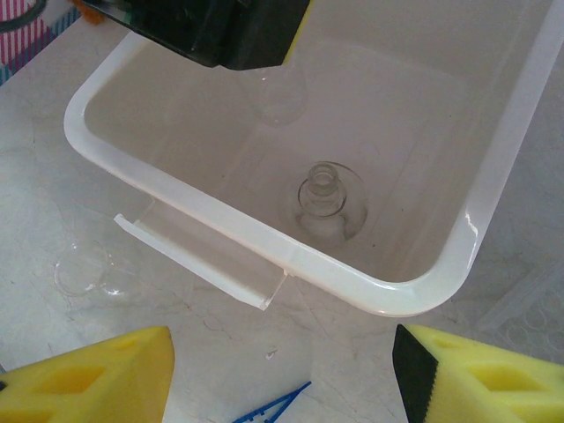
### Must the end effector translate rightward to align with the white plastic bin at pixel (221, 210)? Yes or no?
no

### For the fingers to point straight at the dark-blue tweezers at pixel (293, 395), how much horizontal and vertical travel is needed, in centimetres?
1.0 centimetres right; 18.8 centimetres down

### How far does the round flask at pixel (322, 201) sit from the gripper fingertips, in centimetres?
18.3 centimetres

### How far forward is the white plastic bin at pixel (221, 210), measured from the fingertips along where the gripper points, in centimetres?
8.4 centimetres

### If the gripper moves 5 centimetres in the direction it points, is it still short of the dark-blue tweezers at pixel (293, 395), or not? Yes or no?
yes

